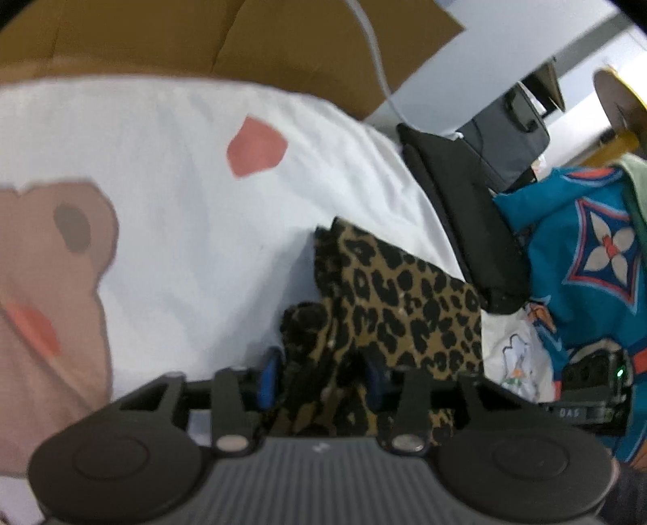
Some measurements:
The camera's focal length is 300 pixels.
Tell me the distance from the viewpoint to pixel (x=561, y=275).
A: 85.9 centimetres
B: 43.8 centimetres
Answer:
B
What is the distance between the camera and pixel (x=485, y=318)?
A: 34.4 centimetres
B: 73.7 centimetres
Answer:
A
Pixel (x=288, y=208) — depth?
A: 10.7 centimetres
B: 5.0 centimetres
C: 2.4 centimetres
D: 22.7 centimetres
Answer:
D
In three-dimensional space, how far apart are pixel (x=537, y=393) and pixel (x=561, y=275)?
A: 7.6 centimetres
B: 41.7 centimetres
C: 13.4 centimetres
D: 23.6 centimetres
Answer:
D
